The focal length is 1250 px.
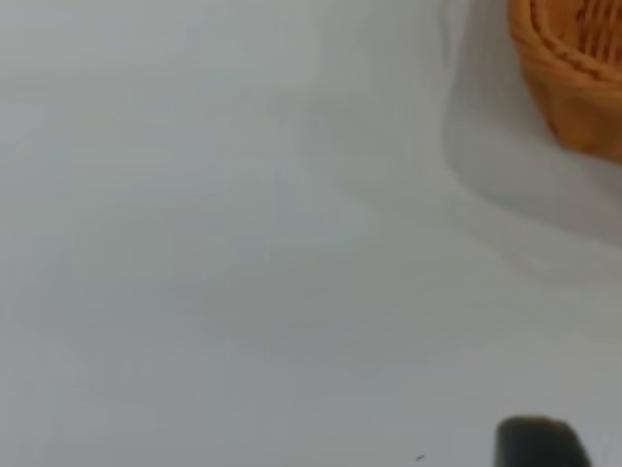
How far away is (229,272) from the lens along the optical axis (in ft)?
1.67

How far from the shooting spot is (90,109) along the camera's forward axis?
53.8cm

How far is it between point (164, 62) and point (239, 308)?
0.403 ft

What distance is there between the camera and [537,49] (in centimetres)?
44.9

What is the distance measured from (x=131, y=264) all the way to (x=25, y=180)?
0.06 meters

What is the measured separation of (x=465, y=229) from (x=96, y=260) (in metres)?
0.15

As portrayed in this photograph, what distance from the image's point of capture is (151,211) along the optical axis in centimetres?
51.8

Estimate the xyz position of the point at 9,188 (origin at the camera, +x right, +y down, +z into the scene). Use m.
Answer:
(-0.124, -0.019, 0.518)

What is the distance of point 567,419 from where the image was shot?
0.49 meters

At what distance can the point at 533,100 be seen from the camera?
1.828 ft

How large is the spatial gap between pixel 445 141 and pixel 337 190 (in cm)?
5.5

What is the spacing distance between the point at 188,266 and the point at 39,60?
0.388ft

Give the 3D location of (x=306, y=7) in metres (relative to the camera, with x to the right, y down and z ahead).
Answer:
(-0.002, -0.104, 0.570)

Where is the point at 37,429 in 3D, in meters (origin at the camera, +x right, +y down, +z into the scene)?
(-0.102, 0.073, 0.472)

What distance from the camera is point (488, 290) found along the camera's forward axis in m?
0.51

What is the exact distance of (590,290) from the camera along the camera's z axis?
51.6 centimetres

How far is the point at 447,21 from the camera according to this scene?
573mm

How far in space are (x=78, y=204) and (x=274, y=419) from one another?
12.2cm
